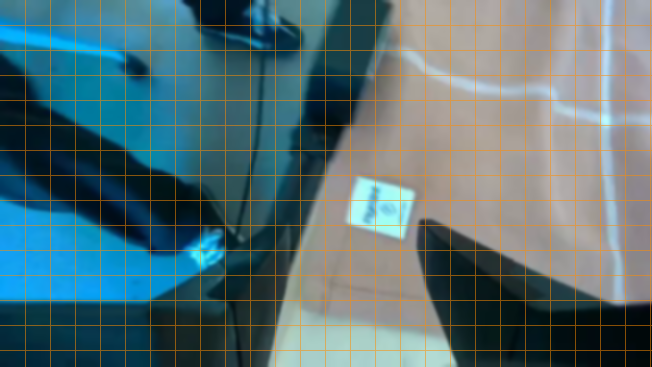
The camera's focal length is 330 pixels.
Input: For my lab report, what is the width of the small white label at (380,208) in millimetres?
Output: 32 millimetres
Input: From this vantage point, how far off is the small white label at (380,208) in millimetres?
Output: 171 millimetres
